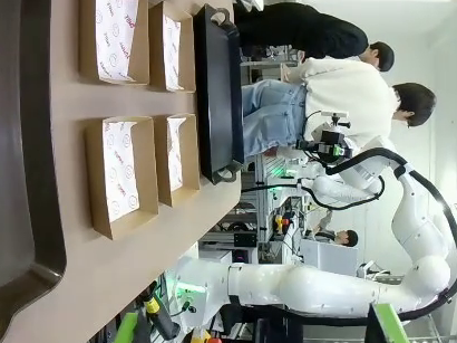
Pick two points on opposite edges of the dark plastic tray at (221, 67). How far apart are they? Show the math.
Actual span: about 40.3 cm
Opposite edges: (215, 9), (222, 179)
Span in pixels = sqrt((222 - 215)^2 + (179 - 9)^2) = 170 px
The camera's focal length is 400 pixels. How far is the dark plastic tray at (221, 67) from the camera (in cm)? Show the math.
Distance from the camera = focal length * actual span / span in pixels = 400 * 40.3 / 170 = 94.8 cm
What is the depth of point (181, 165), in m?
0.74
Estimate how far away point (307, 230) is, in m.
3.41
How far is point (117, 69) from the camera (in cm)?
50.9
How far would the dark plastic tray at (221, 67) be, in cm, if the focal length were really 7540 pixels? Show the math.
Distance from the camera = focal length * actual span / span in pixels = 7540 * 40.3 / 170 = 1787.4 cm
